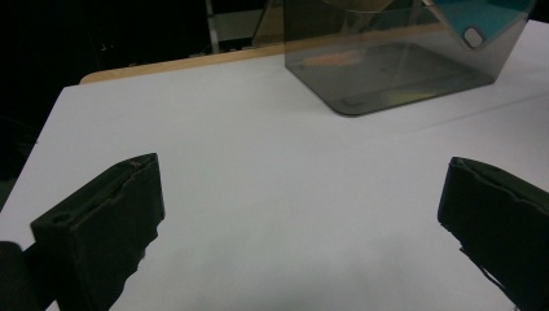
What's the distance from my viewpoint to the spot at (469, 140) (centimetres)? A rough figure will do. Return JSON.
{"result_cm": 25}

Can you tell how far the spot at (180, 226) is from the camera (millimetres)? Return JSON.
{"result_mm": 190}

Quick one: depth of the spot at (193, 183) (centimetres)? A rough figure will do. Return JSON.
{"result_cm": 22}

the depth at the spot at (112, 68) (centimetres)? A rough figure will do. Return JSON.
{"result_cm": 151}

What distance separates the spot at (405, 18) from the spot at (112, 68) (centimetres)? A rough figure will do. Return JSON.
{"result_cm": 165}

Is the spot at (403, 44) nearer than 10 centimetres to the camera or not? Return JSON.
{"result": false}

